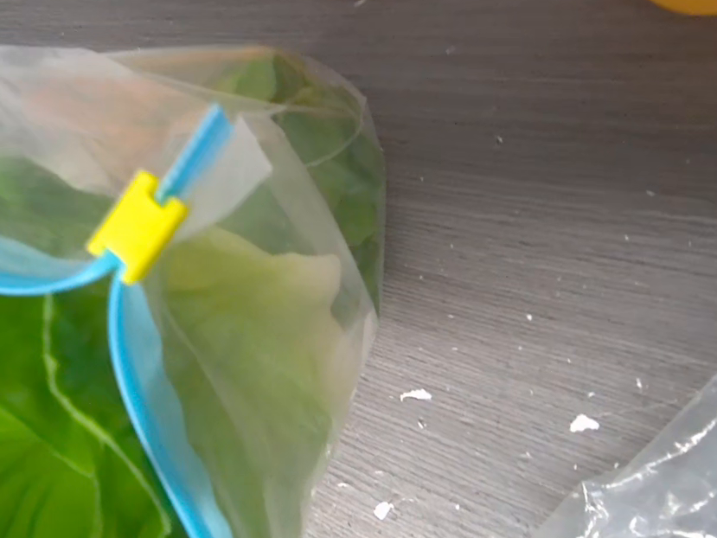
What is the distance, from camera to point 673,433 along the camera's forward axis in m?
0.267

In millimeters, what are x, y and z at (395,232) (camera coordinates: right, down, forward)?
(17, -18, 328)

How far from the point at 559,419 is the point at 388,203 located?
0.131 metres

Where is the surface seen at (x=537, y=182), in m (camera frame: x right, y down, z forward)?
(0.081, -0.038, 0.301)

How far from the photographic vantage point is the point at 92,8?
44.9cm

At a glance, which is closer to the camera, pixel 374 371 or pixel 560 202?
pixel 560 202

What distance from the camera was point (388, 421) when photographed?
0.319 meters

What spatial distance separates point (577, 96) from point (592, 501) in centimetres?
17.0

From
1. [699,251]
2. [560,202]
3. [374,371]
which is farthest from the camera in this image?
[374,371]

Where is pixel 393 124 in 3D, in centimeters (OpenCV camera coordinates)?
(1.6, -7.3, 33.4)

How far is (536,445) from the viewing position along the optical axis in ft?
0.953

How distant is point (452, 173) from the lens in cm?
31.9

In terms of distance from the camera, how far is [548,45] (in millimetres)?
306

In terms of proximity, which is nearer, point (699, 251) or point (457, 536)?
point (699, 251)

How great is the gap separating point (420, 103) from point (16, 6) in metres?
0.407

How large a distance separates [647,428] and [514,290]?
0.252 feet

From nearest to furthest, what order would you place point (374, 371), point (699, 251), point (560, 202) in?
point (699, 251) → point (560, 202) → point (374, 371)

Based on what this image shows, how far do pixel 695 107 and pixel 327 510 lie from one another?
0.250 metres

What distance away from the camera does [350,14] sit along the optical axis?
35.2 centimetres

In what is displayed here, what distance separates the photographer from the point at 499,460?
0.970 feet

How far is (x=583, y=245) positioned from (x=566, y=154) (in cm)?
4.0

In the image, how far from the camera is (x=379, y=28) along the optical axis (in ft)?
1.127
